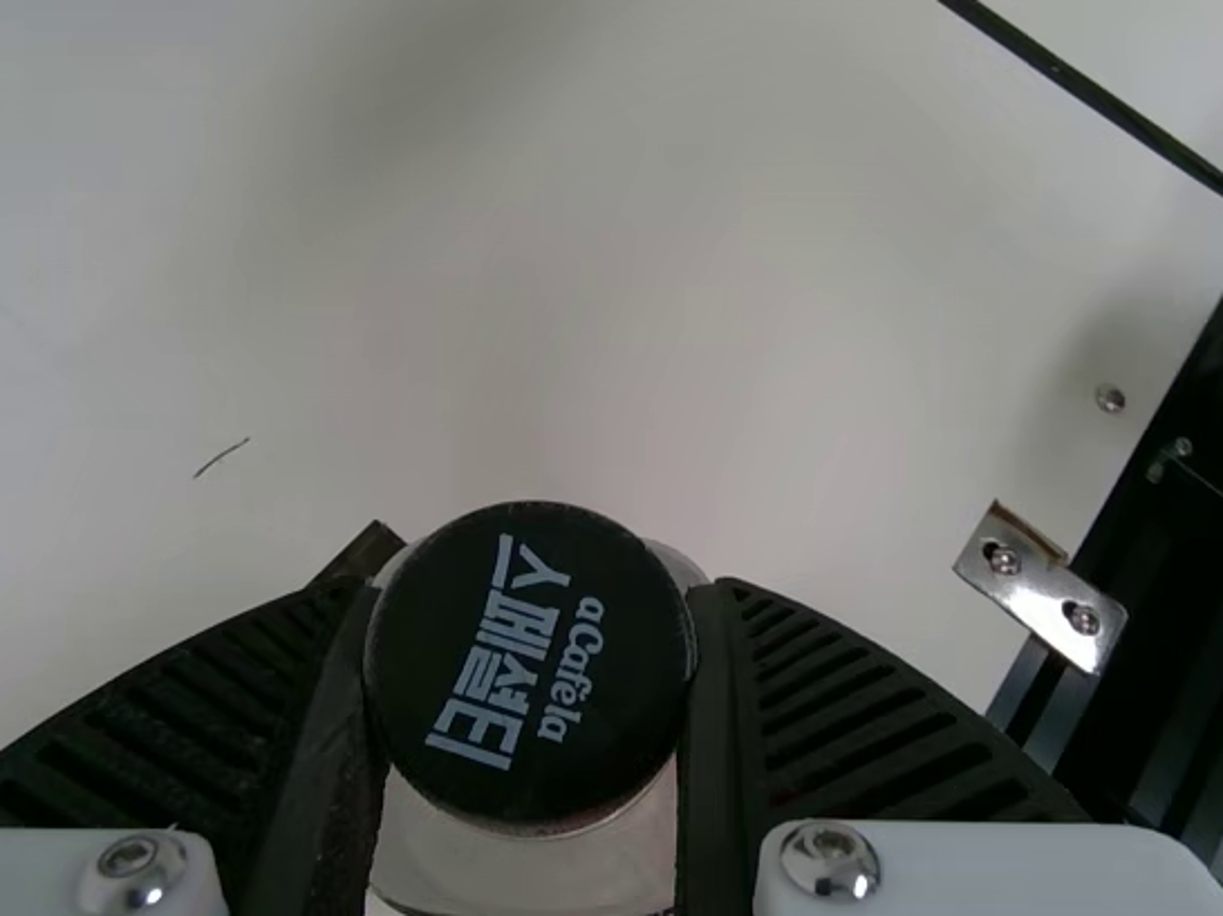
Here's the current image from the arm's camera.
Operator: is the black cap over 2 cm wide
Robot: yes
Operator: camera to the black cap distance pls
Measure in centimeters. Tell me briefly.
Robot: About 10.6 cm.
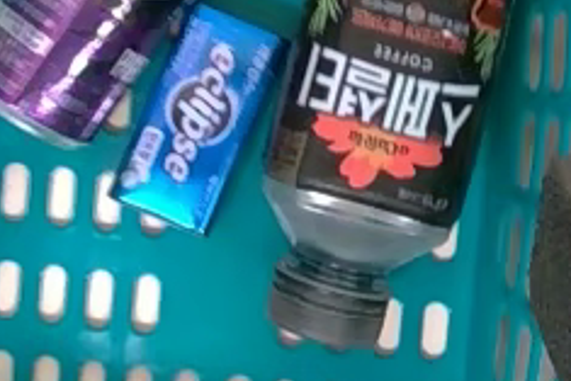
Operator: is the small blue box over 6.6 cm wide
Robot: no
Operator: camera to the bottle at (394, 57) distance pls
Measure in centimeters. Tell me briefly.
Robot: About 28.7 cm.
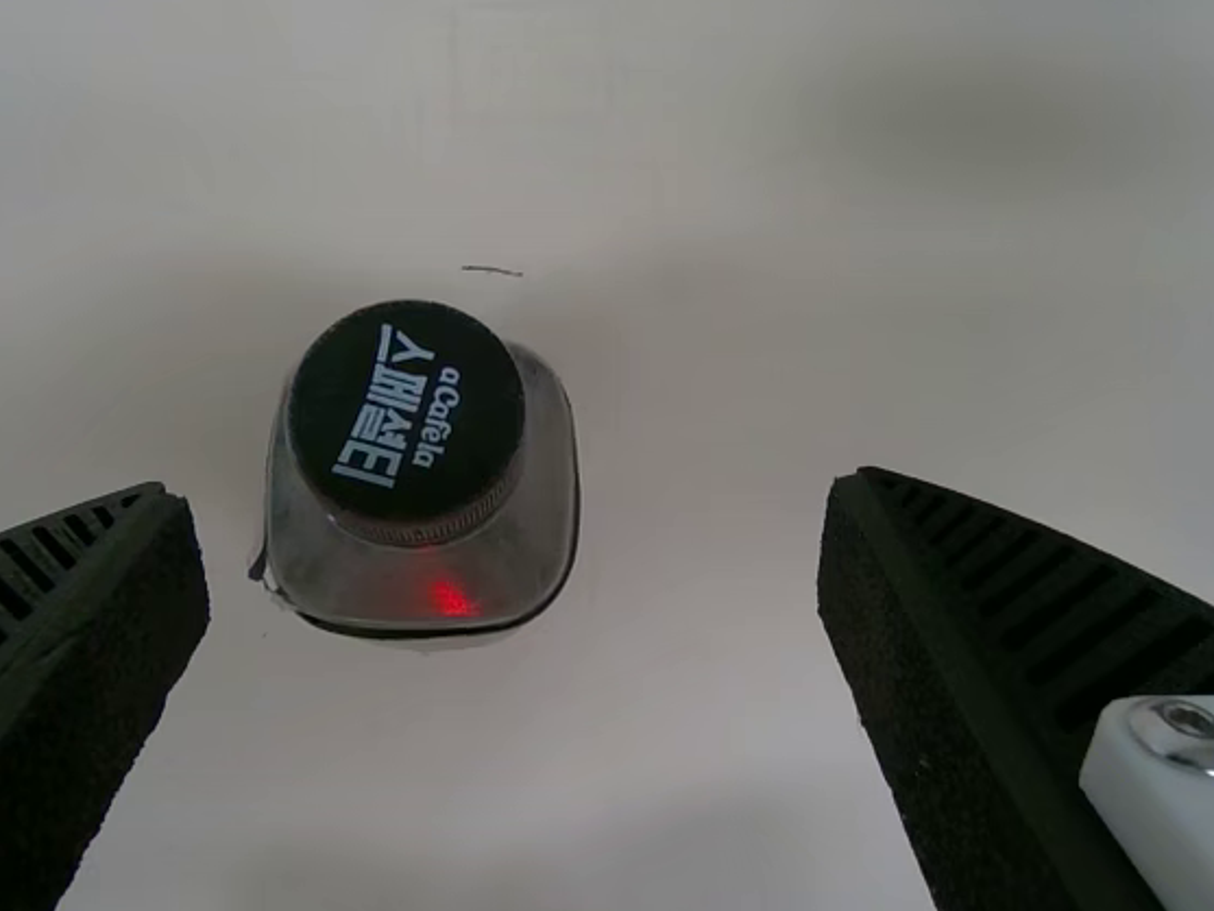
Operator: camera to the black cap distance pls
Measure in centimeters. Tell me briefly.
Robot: About 13.7 cm.
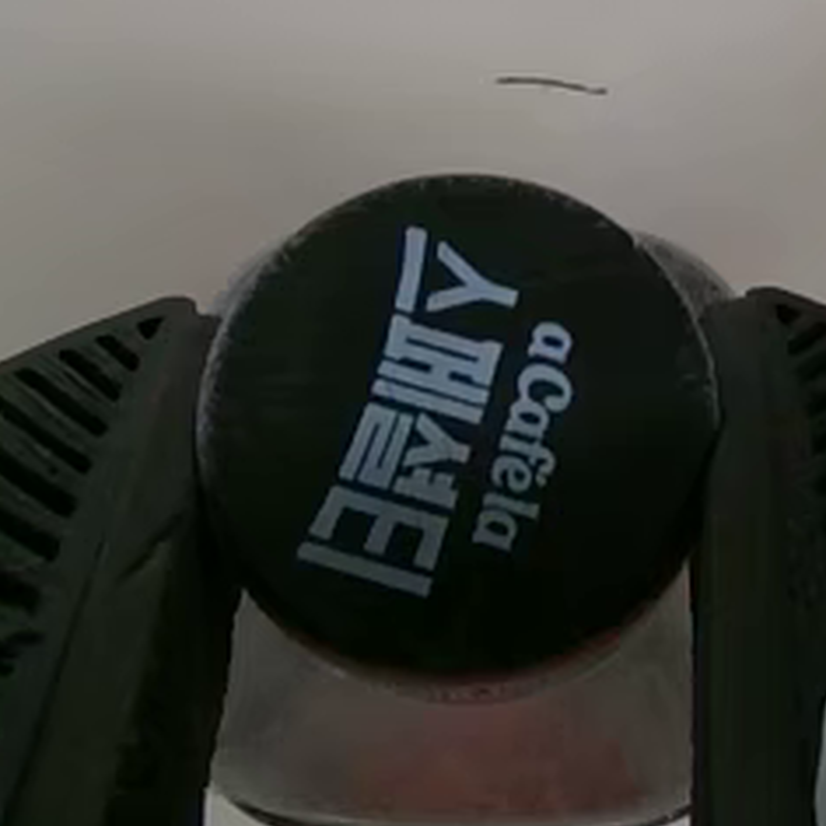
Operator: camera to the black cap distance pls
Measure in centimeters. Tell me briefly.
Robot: About 10.6 cm.
